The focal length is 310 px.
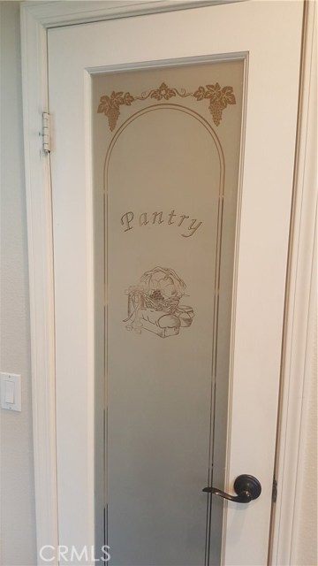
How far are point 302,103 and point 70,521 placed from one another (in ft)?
4.28

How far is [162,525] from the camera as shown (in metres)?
0.91

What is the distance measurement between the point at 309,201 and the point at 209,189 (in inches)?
9.3

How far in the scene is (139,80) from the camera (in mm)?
814

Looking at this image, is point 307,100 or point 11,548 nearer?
point 307,100

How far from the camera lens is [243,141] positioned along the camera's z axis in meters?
0.75

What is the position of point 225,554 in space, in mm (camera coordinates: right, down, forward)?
(181, 736, 842)

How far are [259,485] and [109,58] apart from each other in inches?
45.8

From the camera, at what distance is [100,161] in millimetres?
867

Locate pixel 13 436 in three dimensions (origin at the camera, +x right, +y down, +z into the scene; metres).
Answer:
(-0.46, 0.49, 0.99)

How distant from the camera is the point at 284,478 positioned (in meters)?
0.78

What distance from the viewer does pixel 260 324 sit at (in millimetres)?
771

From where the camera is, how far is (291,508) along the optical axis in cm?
78

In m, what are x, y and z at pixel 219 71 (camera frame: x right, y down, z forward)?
(0.15, -0.52, 0.76)

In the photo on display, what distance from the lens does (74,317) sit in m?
0.91

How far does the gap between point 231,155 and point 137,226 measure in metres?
0.30

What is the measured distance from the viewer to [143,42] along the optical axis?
77 centimetres

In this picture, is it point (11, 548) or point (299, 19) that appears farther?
point (11, 548)

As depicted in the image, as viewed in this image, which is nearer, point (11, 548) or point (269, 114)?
point (269, 114)

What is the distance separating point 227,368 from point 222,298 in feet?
0.61

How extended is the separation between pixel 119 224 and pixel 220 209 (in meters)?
0.28
